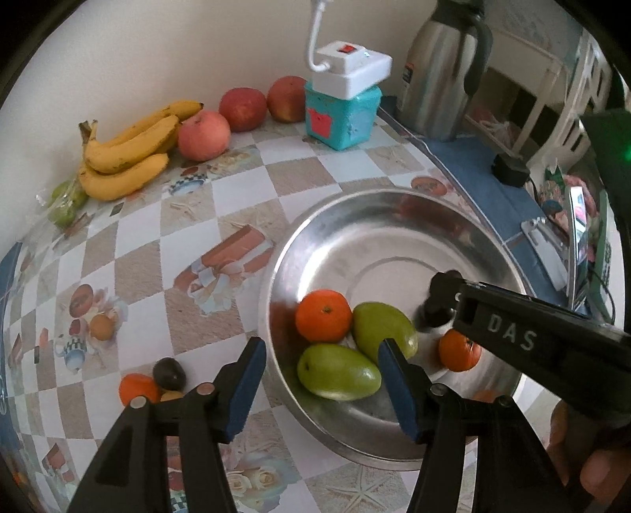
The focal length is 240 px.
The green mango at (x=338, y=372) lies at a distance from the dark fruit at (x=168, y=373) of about 12.0 cm.
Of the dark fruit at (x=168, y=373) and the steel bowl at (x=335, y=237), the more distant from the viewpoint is the steel bowl.
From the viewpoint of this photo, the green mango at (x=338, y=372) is 13.6 cm away.
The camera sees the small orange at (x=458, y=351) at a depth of 14.9 cm.
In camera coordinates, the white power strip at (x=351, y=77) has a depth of 17.7 cm.
